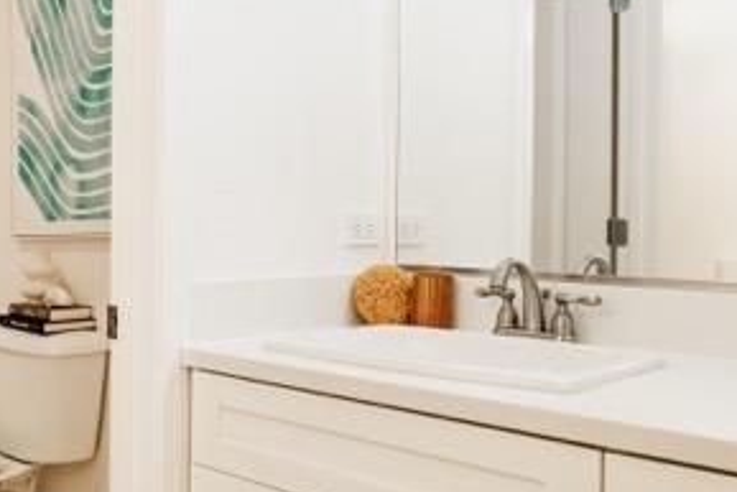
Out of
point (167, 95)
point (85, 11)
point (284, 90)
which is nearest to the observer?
point (167, 95)

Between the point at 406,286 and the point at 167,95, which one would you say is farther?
the point at 406,286

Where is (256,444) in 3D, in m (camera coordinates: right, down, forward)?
(-0.18, 0.31, 1.31)

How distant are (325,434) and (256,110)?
0.62 metres

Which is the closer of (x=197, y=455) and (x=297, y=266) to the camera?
(x=197, y=455)

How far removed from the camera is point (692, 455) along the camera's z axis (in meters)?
0.93

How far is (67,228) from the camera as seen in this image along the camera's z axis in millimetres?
2347

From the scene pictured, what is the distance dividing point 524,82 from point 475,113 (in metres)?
0.11

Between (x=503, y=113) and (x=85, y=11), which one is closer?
(x=503, y=113)

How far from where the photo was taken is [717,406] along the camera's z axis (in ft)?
3.56

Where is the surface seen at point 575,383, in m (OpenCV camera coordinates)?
(0.25, 0.17, 1.12)

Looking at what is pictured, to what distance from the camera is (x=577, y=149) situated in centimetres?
169

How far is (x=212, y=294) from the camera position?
1460mm

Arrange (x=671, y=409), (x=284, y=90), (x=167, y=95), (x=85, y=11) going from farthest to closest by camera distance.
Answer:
(x=85, y=11) → (x=284, y=90) → (x=167, y=95) → (x=671, y=409)

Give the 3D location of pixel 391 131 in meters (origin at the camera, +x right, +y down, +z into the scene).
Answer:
(0.04, -0.25, 1.86)

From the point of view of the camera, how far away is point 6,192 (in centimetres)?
260

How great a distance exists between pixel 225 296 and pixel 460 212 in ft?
1.86

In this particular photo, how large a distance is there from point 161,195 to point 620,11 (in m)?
0.91

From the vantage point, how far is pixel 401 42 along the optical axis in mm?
1854

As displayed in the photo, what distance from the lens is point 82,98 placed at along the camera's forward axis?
2316 millimetres

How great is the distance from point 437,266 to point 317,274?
27 centimetres

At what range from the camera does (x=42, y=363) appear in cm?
217

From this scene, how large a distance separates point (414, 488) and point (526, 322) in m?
0.53
